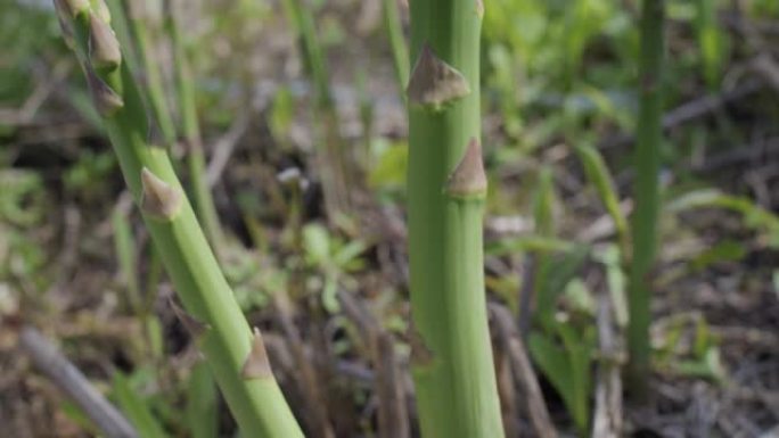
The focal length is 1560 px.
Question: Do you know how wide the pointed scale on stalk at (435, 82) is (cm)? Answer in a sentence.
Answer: My estimate is 1.0 cm.

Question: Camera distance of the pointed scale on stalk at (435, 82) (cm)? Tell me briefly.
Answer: Maybe 28.6 cm.

